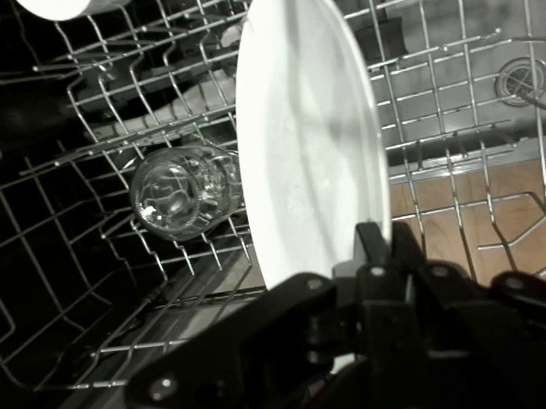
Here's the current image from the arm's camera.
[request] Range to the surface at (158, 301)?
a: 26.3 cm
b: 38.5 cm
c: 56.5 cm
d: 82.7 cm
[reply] c
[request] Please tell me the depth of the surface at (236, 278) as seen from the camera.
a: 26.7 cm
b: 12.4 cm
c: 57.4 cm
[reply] c
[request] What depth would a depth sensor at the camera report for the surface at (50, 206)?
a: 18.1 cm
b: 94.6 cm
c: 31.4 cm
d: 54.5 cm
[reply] d
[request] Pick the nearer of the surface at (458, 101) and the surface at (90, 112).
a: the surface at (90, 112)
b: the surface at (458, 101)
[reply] b
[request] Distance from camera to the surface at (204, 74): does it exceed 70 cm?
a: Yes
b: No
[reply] b
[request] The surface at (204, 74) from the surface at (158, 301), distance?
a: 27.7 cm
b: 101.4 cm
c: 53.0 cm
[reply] a
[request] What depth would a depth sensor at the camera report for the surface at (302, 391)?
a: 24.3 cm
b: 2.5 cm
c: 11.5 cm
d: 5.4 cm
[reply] c
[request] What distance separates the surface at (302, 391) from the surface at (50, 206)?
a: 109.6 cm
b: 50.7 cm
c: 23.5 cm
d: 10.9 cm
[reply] b
